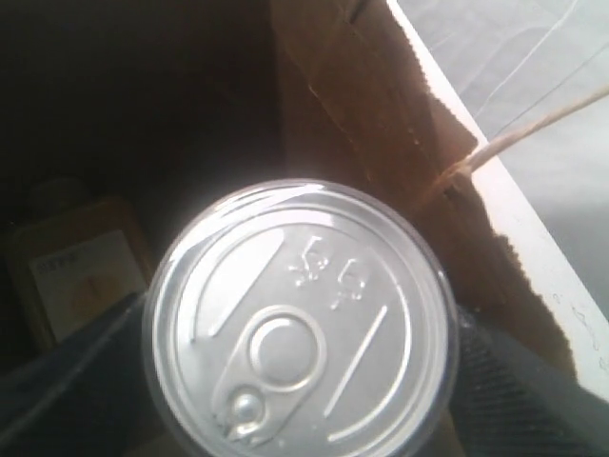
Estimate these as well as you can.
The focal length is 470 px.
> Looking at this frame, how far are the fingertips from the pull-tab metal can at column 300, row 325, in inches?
1.3 in from the fingertips.
